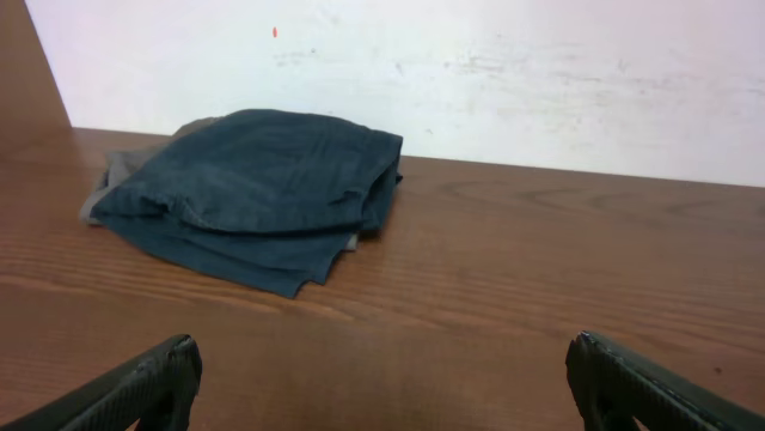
the cloth at [245, 205] est. width (inches): 9.5
distance from camera to the cloth at [245, 205] (inches): 14.2
